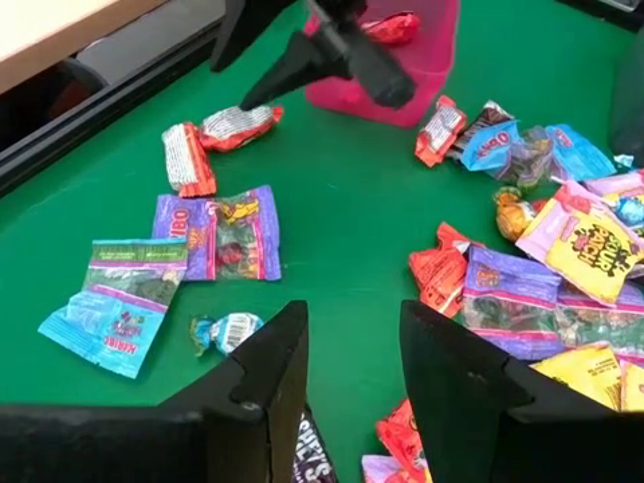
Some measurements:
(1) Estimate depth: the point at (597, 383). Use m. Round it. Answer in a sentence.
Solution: The depth is 0.29m.
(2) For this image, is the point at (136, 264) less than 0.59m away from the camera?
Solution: Yes
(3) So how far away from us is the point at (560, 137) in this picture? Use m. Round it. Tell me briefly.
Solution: About 0.42m.
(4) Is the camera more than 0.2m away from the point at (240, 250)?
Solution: Yes
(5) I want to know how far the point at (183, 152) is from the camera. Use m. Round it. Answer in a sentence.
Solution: It's about 0.34m away.
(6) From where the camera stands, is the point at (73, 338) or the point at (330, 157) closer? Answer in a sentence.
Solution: The point at (73, 338) is closest.
